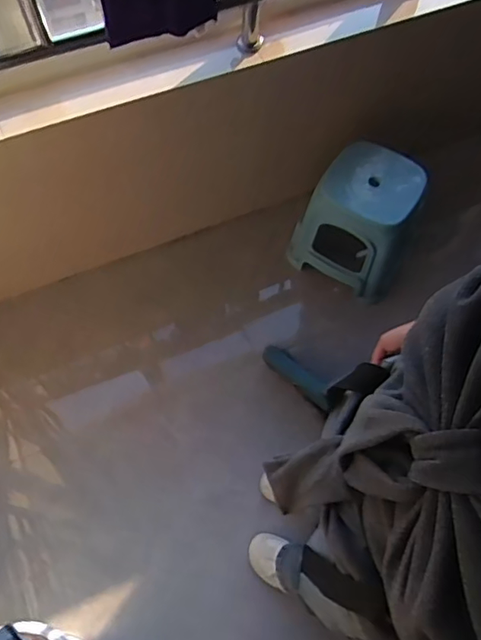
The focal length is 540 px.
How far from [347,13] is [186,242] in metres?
0.785

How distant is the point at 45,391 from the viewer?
88.97 inches

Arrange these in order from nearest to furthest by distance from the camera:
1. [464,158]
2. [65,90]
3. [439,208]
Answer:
[65,90] → [464,158] → [439,208]

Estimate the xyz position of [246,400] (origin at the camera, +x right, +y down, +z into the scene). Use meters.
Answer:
(0.016, 0.218, 1.459)

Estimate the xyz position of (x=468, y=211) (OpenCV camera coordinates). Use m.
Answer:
(0.905, -0.431, 2.120)

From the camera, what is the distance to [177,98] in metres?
1.186

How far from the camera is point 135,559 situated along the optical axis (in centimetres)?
128.4

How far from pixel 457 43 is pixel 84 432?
1.953 metres

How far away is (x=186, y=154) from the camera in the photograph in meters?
1.384

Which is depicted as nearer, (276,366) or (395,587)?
(395,587)

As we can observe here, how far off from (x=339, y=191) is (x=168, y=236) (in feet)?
1.828

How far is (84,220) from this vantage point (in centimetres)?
147.8

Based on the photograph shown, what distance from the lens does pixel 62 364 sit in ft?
7.488

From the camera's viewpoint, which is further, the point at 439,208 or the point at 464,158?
the point at 439,208

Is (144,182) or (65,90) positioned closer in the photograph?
(65,90)

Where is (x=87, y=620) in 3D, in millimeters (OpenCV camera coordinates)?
(-354, 694, 1243)

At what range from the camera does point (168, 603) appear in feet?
4.113

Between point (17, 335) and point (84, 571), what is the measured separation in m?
1.186

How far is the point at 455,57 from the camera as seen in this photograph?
1.380 m

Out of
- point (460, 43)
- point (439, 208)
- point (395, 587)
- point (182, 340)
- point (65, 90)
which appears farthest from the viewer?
point (182, 340)

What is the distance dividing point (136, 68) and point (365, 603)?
1102 millimetres

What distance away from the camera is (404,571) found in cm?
29.7

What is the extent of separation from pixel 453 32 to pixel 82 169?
955 mm
